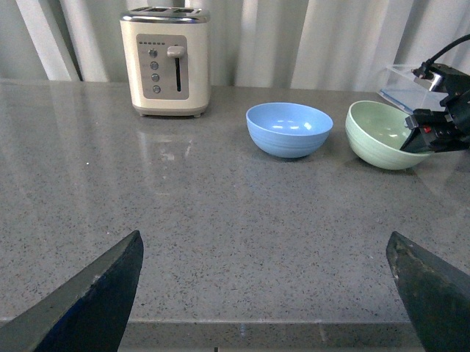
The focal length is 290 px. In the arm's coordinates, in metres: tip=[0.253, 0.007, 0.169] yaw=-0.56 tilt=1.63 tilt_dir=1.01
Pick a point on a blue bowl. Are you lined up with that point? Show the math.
Blue bowl: at (301, 121)
Spot straight below the gripper: below the image
Error right in the image: about 0.108 m
Error up in the image: about 0.412 m
Image right, in the arm's axes = (cos(yaw), sin(yaw)) = (cos(-0.56), sin(-0.56)) = (0.847, -0.531)
Image up, in the arm's axes = (-sin(yaw), cos(yaw)) = (0.531, 0.847)
Move = error right * image right + error up * image up = 0.108 * (0.847, -0.531) + 0.412 * (0.531, 0.847) = (0.310, 0.292) m
Goal = tip + move = (0.253, 0.007) + (0.310, 0.292) = (0.563, 0.299) m
Length of the move = sqrt(0.310^2 + 0.292^2) = 0.426 m
Lined up (within 0.02 m)? 0.426 >= 0.02, so no
